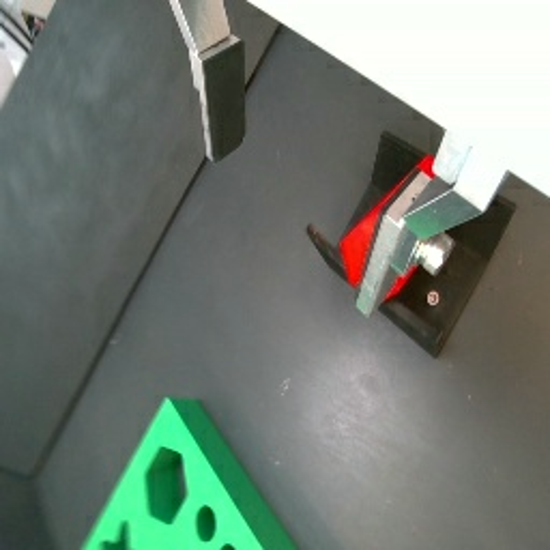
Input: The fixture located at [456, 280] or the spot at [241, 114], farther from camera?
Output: The fixture located at [456, 280]
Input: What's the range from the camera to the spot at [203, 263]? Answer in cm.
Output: 41.8 centimeters
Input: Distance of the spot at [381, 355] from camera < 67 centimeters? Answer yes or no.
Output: Yes
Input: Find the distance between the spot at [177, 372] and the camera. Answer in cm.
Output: 40.1 centimeters
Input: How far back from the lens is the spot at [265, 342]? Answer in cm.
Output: 36.1 centimeters
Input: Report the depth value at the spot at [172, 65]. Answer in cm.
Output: 41.4 centimeters
